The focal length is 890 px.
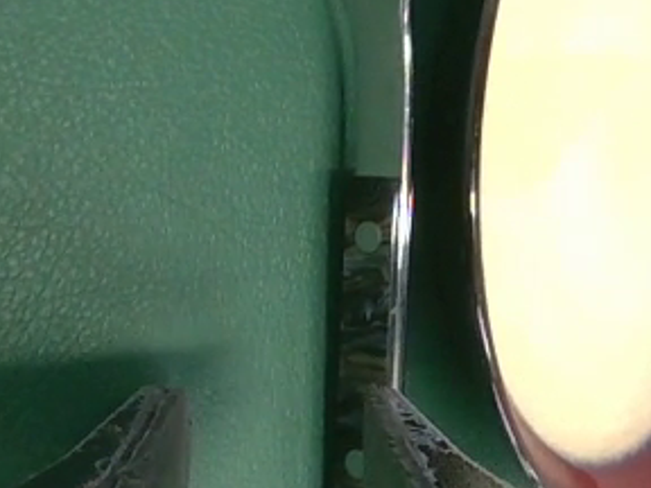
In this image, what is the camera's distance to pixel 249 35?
161 millimetres

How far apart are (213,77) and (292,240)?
0.035 meters

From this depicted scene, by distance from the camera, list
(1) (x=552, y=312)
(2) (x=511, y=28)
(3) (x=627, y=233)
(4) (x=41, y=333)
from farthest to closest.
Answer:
(3) (x=627, y=233) > (1) (x=552, y=312) > (2) (x=511, y=28) > (4) (x=41, y=333)

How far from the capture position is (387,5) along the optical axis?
0.563 feet

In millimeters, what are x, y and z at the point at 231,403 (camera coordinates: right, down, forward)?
(-18, 30, 163)

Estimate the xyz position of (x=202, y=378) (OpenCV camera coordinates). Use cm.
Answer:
(-2.2, 2.4, 15.8)

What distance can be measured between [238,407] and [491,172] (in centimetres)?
8.1

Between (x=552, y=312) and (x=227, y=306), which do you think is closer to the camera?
(x=227, y=306)

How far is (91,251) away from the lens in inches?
5.49

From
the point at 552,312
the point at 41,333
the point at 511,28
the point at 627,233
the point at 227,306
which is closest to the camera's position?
the point at 41,333

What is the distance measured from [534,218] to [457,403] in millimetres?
48

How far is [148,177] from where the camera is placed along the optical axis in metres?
0.147

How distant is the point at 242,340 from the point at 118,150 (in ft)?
0.142

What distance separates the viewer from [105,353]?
0.143 m

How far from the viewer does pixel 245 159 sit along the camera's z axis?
6.39 inches

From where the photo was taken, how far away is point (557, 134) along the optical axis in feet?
0.732

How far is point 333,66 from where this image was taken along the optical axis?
0.583 feet

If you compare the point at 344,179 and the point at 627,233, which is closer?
the point at 344,179

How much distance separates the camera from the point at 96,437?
111 millimetres

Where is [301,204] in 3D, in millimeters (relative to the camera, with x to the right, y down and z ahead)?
(-5, -8, 174)

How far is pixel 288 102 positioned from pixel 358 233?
0.029m

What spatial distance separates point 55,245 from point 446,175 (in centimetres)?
8.5

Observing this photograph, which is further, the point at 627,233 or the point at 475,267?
the point at 627,233
